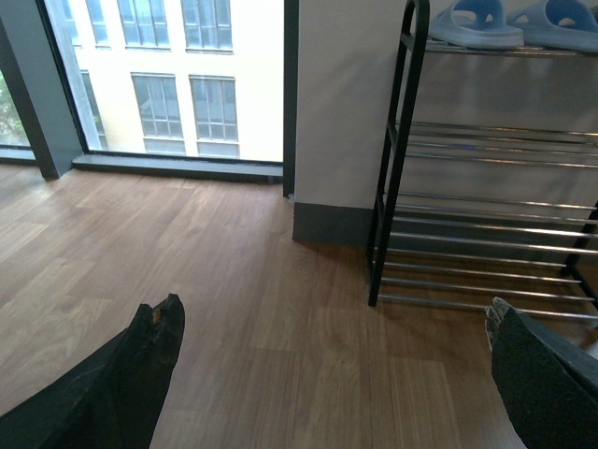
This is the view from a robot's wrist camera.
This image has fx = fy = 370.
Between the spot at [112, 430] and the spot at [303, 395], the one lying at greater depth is the spot at [303, 395].
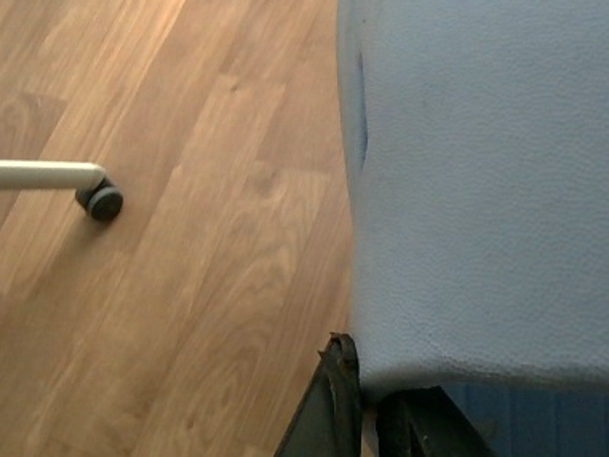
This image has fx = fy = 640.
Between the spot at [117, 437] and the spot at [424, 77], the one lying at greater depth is the spot at [117, 437].
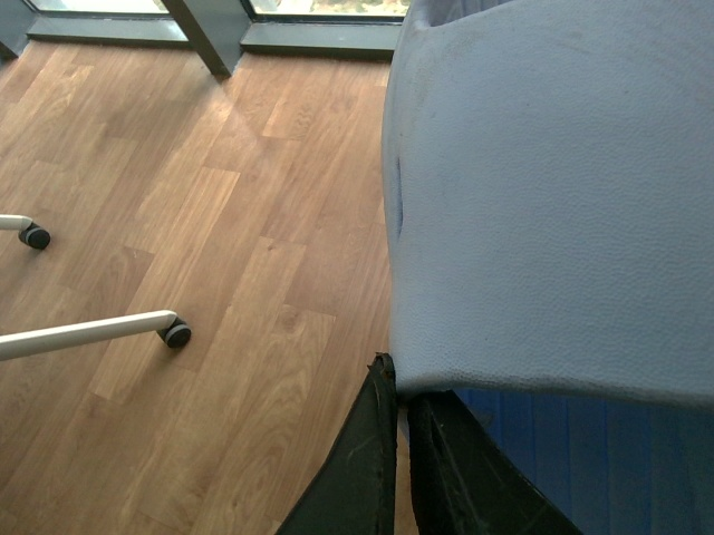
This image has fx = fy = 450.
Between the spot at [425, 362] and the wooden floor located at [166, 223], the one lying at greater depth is the wooden floor located at [166, 223].
